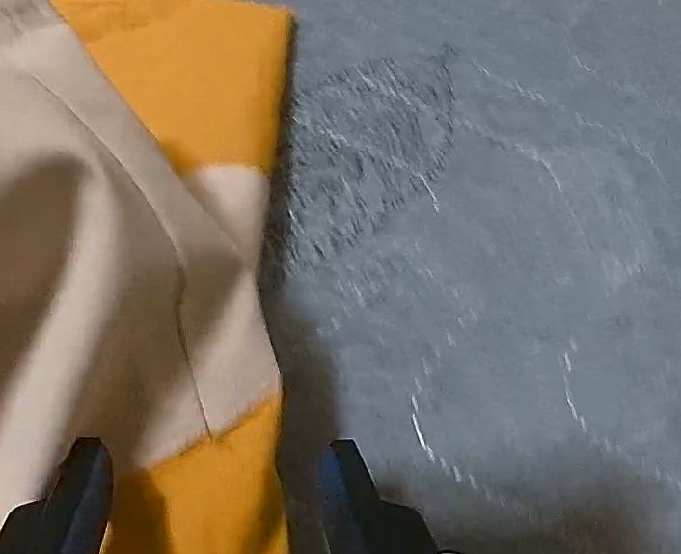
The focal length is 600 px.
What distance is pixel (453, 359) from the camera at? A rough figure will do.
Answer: 20cm
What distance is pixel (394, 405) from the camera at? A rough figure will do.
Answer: 19cm
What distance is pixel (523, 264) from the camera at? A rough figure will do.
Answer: 22cm
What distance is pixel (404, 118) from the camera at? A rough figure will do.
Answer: 25cm
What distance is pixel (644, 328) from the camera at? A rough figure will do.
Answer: 21cm
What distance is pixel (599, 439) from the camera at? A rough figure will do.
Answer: 19cm
